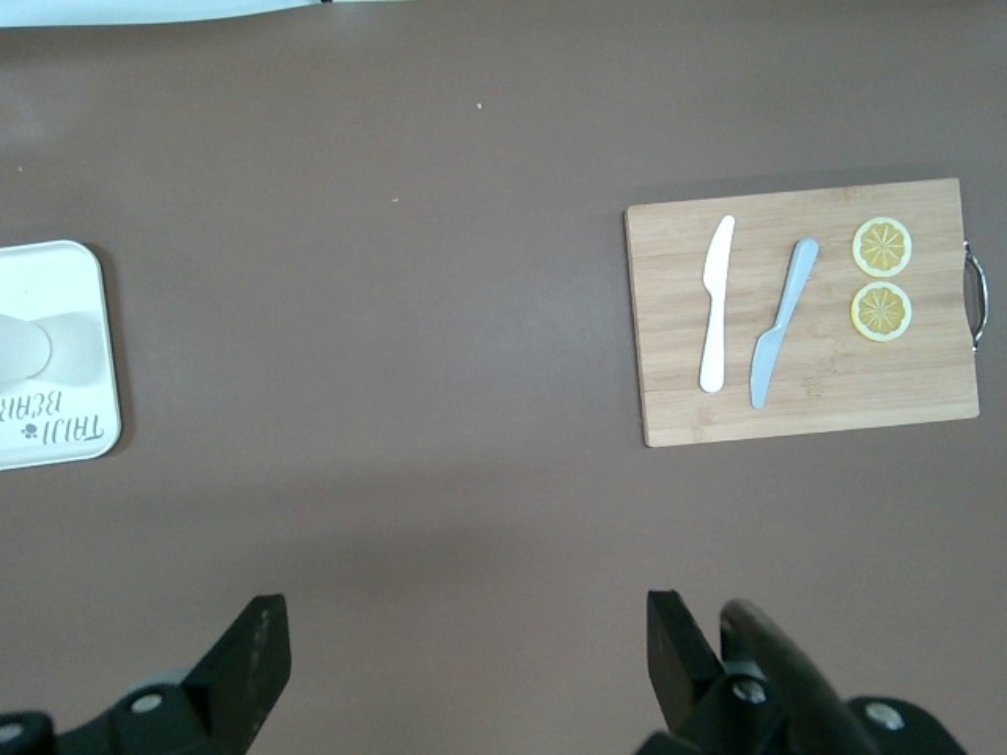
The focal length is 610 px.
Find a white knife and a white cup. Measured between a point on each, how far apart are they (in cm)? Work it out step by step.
White knife: pixel (715, 274), depth ≈ 59.4 cm
White cup: pixel (25, 349), depth ≈ 61.1 cm
Gap in the image plane ≈ 69.5 cm
Depth gap = 61.1 − 59.4 = 1.7 cm
Straight-line distance = √(gap in the image plane² + depth gap²) = √(69.5² + 1.7²) = 69.5 cm
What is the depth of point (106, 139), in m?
0.615
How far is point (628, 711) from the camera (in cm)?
60.8
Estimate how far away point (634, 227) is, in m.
0.596
